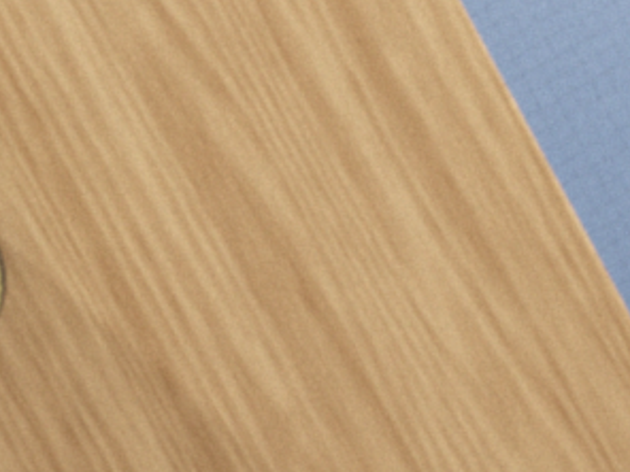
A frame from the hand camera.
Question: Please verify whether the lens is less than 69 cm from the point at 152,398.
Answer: yes

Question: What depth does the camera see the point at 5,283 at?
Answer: 31.9 cm

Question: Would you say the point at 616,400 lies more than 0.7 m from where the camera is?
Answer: no

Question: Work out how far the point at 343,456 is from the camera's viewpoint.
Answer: 34.9 cm

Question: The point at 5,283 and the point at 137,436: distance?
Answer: 7.0 cm

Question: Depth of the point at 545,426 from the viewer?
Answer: 36.0 cm

